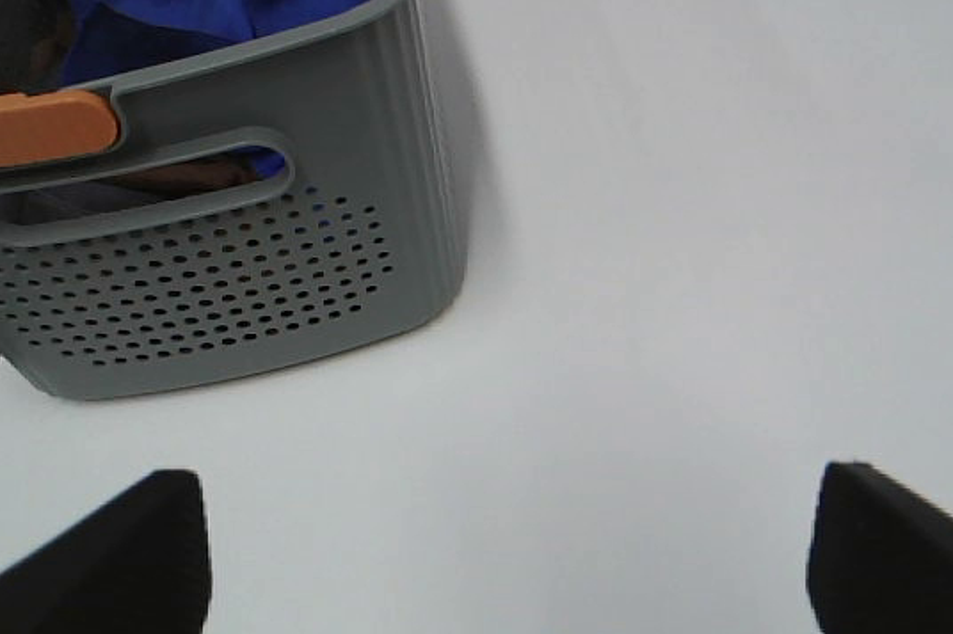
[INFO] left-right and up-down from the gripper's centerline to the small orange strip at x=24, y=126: left by 161 millimeters, then up by 20 millimeters
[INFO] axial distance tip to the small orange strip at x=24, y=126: 202 millimeters
